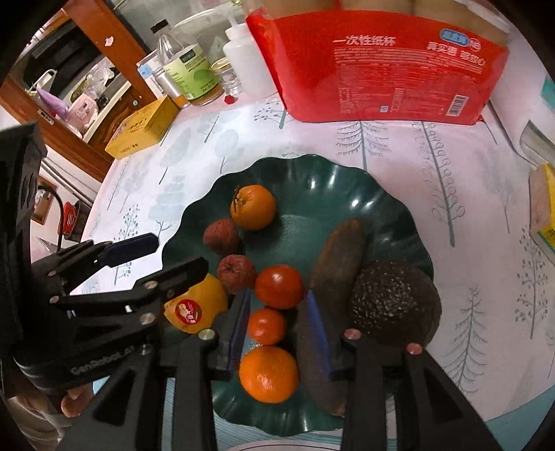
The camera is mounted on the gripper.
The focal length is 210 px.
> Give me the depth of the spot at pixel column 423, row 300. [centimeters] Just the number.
8.9
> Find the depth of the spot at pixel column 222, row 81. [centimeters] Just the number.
27.9
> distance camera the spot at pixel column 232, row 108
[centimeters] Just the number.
28.7
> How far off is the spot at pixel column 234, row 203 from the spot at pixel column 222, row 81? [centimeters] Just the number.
26.7
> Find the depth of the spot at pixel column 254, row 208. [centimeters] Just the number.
17.0
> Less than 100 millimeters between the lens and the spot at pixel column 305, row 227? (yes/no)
No.
